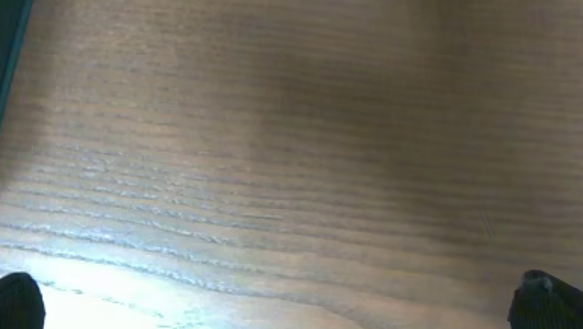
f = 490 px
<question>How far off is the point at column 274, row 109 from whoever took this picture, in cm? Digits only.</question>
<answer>21.9</answer>
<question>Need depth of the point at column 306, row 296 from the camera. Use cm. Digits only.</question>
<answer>21.6</answer>
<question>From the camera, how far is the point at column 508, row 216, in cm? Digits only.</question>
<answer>22.8</answer>
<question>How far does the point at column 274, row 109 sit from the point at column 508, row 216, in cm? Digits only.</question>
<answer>11.6</answer>
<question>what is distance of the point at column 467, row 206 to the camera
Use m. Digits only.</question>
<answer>0.226</answer>
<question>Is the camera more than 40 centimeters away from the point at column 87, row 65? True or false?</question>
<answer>false</answer>
